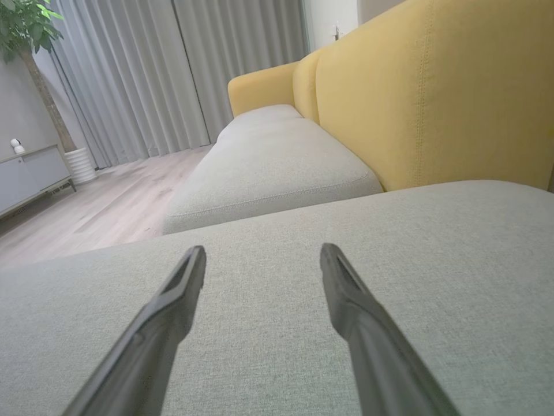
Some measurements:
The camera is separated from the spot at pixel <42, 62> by 3.133 m.
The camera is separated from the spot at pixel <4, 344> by 0.277 m.
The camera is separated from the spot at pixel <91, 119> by 3.610 m.
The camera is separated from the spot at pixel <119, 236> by 1.514 m.
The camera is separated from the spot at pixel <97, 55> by 3.341 m.
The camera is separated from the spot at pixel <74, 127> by 3.486 m.
